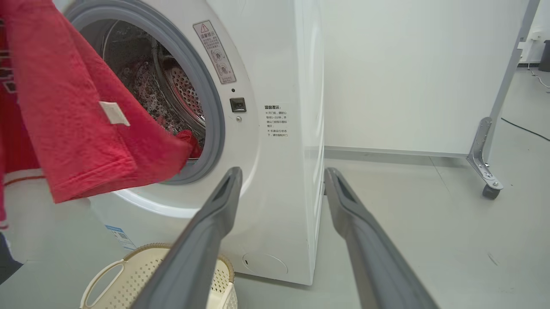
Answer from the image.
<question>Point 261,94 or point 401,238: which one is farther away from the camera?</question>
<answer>Point 401,238.</answer>
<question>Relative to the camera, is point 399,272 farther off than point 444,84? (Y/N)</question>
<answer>N.</answer>
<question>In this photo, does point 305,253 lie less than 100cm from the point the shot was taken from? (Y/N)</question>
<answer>Y.</answer>
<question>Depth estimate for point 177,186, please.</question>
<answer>43.3cm.</answer>
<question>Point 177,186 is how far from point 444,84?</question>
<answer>84.9cm.</answer>
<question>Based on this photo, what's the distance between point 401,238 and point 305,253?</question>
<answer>35.1cm.</answer>
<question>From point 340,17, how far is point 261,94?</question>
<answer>57.8cm.</answer>
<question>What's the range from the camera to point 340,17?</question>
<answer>65.3cm.</answer>
